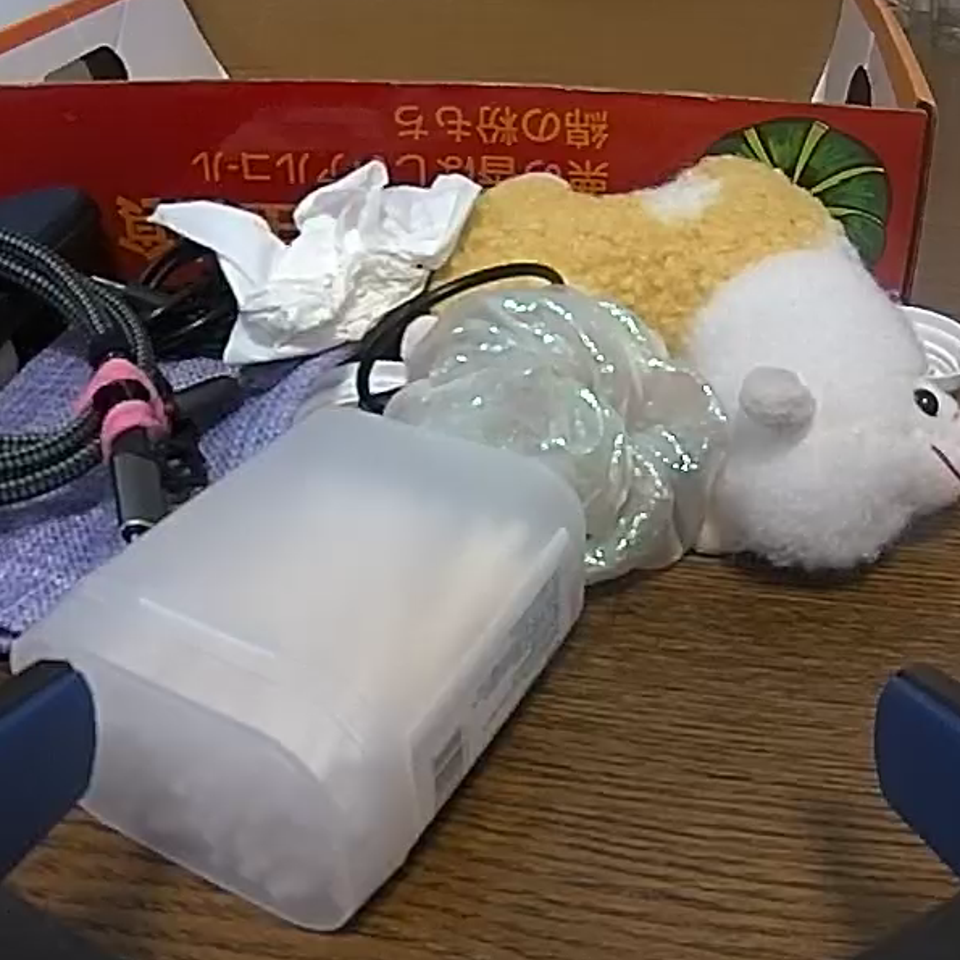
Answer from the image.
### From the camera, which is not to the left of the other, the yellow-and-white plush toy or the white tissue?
the yellow-and-white plush toy

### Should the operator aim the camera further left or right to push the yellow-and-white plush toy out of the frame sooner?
left

